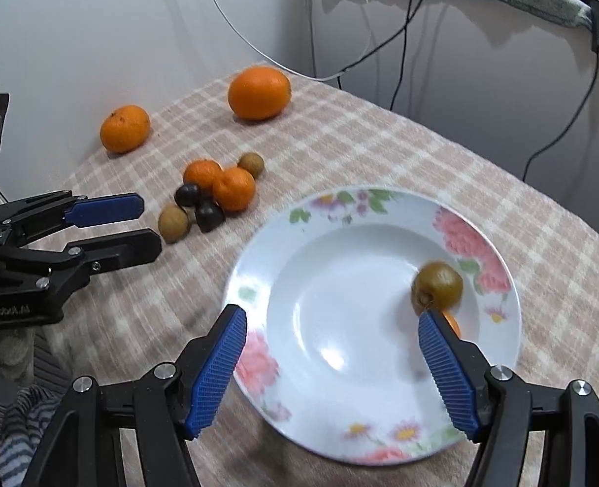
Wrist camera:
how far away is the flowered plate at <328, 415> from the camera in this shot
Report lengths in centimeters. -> I'd say 14.2 cm.
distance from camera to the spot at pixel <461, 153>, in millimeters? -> Depth: 275 mm.
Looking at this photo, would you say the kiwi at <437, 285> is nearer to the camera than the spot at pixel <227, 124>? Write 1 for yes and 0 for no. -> 1
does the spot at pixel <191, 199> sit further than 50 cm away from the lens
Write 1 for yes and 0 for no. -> 0
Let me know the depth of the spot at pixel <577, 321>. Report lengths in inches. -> Around 6.2 in.
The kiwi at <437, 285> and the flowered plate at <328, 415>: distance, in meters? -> 0.097 m
